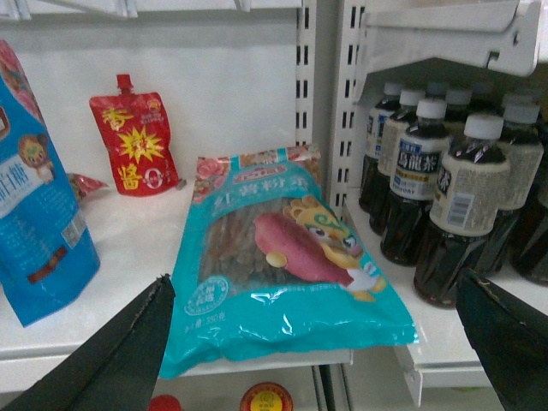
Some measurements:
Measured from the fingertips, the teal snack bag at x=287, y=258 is 21.7cm away.
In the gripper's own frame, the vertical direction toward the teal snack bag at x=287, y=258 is down.
